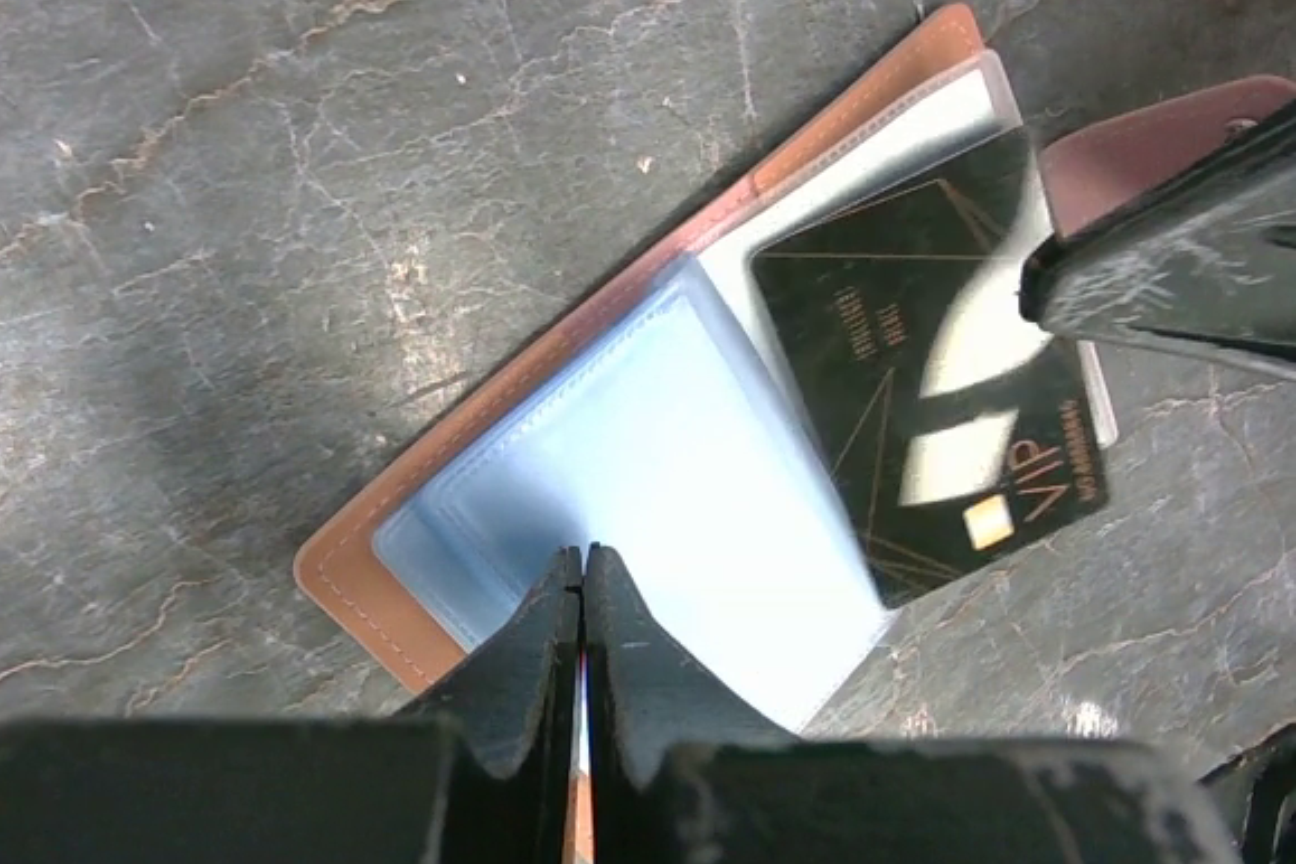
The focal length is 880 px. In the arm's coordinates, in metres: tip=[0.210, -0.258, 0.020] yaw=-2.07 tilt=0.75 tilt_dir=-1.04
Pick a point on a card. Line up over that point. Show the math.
Card: pixel (950, 417)
Where the gripper would land: (552, 553)
Error right in the image ≈ 0.081 m
Error up in the image ≈ 0.020 m
Image right, in the arm's axes = (cos(yaw), sin(yaw)) = (cos(-2.07), sin(-2.07)) = (-0.479, -0.878)
Image up, in the arm's axes = (-sin(yaw), cos(yaw)) = (0.878, -0.479)
Move = error right · image right + error up · image up = 0.081 · (-0.479, -0.878) + 0.020 · (0.878, -0.479) = (-0.021, -0.081) m
Target = tip + move = (0.210, -0.258) + (-0.021, -0.081) = (0.189, -0.339) m
Length of the move = √((-0.021)² + (-0.081)²) = 0.084 m
Lined up already (within 0.02 m)? 0.084 ≥ 0.02, so no
